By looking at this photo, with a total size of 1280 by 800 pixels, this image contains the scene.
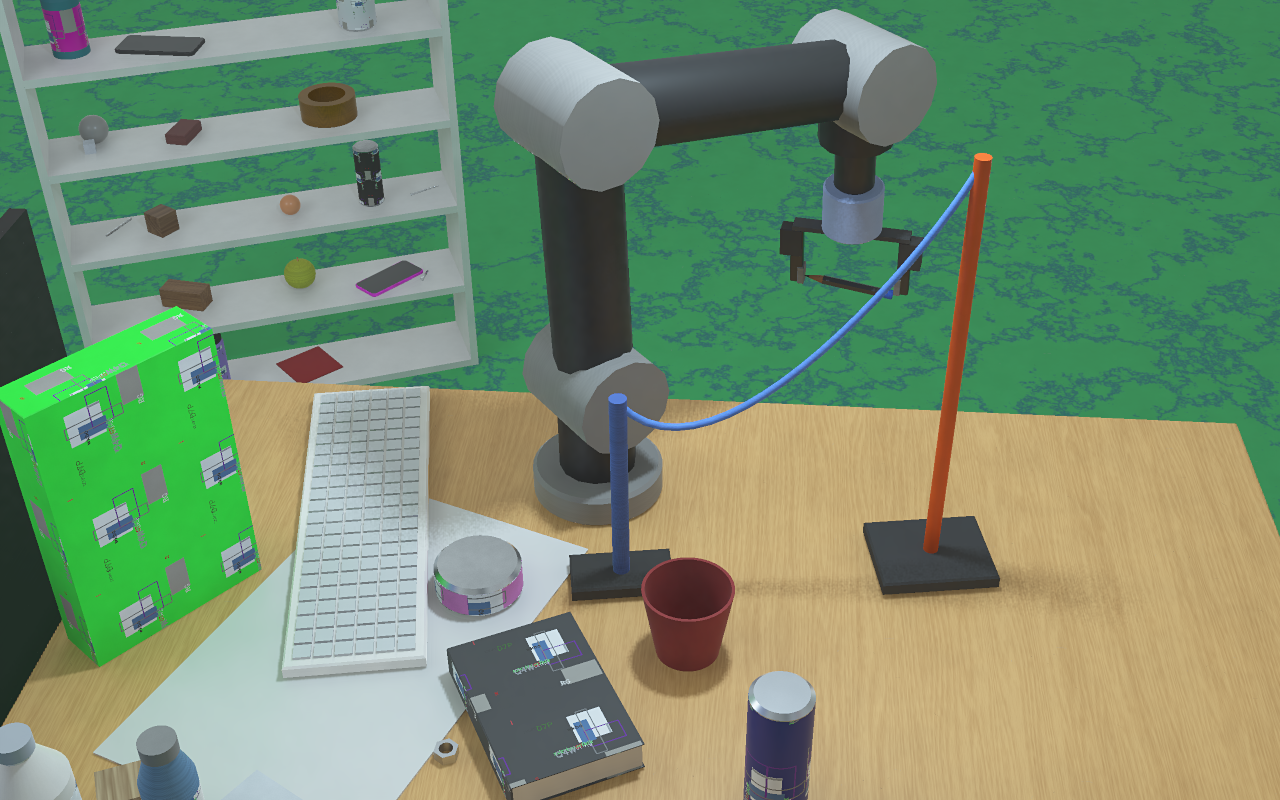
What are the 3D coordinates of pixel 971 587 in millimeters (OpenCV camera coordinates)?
(320, 181, 1472)

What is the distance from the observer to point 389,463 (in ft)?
5.305

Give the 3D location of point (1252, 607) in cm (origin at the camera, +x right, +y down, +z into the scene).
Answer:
(58.5, 19.8, 145.5)

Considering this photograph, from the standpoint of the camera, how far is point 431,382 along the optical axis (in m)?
3.418

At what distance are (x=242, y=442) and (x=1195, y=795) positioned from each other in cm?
103.1

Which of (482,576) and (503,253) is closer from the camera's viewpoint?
(482,576)

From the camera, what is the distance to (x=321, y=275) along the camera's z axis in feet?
11.110

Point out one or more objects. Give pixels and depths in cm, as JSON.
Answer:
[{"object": "keyboard", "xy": [362, 536], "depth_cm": 152.6}, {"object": "can", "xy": [779, 737], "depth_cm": 118.3}]

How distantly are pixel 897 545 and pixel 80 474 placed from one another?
0.765 m

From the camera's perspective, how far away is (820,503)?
158.7cm

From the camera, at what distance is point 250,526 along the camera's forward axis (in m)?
1.476

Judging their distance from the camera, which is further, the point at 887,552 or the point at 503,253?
the point at 503,253

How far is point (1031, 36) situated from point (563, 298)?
3960mm

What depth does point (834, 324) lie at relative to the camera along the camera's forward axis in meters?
3.596

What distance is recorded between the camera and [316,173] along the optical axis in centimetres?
424.9

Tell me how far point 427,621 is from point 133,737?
0.280 m

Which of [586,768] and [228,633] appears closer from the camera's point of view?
[586,768]

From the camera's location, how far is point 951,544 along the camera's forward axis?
4.941 feet
